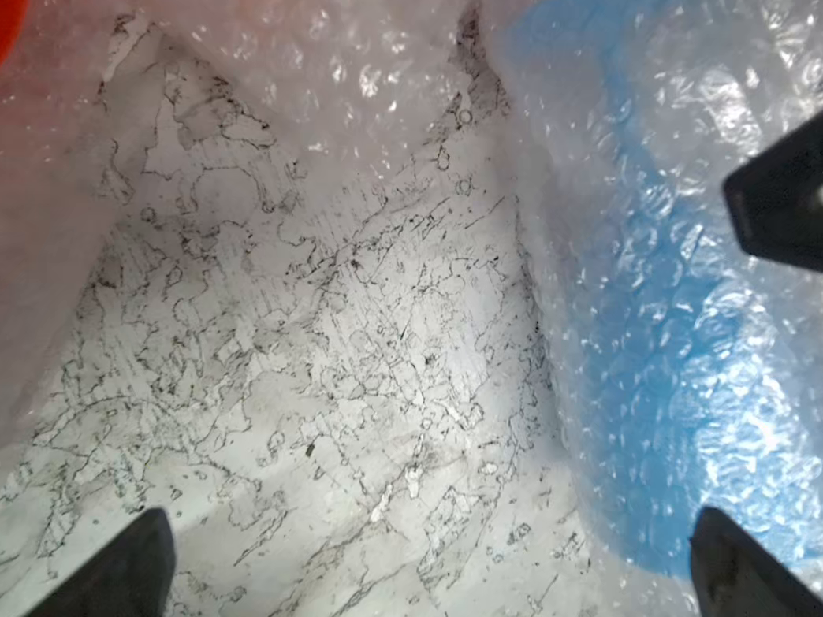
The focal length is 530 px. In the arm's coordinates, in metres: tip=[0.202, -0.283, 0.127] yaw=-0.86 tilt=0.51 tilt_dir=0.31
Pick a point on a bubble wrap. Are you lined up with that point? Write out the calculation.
Bubble wrap: at (664, 20)
Spot straight below the gripper: (358, 371)
Offset right in the picture ≈ 0.075 m
Offset up in the picture ≈ 0.104 m
Picture right, in the arm's axes = (cos(yaw), sin(yaw)) = (cos(-0.86), sin(-0.86)) = (0.652, -0.758)
Picture up, in the arm's axes = (-sin(yaw), cos(yaw)) = (0.758, 0.652)
Move = offset right × picture right + offset up × picture up = 0.075 × (0.652, -0.758) + 0.104 × (0.758, 0.652) = (0.128, 0.011) m
Target = tip + move = (0.202, -0.283) + (0.128, 0.011) = (0.330, -0.272) m
Distance to move = √(0.128² + 0.011²) = 0.128 m
Lined up (within 0.02 m)? 0.128 ≥ 0.02, so no
